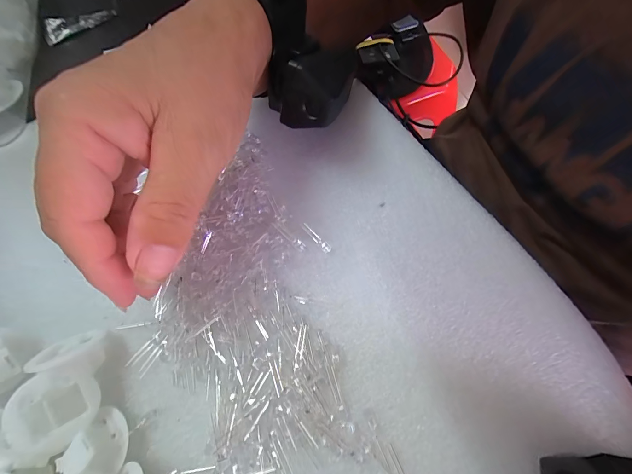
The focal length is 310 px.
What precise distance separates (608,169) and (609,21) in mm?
76

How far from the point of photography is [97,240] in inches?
4.54

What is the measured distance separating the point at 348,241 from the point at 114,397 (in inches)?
5.86

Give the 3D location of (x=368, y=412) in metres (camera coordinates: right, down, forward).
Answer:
(0.026, 0.084, 0.148)

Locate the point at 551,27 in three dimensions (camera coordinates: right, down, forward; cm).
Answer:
(13.3, -11.8, 17.3)

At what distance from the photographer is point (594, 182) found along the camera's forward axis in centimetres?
18.2

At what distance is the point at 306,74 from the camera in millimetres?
156

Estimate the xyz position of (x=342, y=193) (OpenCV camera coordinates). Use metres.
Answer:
(0.017, -0.028, 0.195)

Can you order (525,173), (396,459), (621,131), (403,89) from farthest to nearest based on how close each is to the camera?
1. (403,89)
2. (525,173)
3. (621,131)
4. (396,459)

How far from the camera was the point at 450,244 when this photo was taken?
7.02 inches

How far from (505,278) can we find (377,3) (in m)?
0.222

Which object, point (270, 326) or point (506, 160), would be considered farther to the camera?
point (506, 160)

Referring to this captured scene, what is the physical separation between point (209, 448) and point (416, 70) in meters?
0.648

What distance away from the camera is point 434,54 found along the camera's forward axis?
58.1cm

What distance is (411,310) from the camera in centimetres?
16.5

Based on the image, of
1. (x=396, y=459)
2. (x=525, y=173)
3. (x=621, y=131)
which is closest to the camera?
(x=396, y=459)

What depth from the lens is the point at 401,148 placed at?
20.5 centimetres

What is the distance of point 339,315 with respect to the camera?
0.167 metres

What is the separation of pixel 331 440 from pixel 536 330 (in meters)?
0.116

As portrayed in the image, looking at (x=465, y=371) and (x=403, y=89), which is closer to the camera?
(x=465, y=371)

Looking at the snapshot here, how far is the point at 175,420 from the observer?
153 millimetres

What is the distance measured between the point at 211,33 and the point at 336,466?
7.80 inches

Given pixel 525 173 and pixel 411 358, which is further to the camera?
pixel 525 173
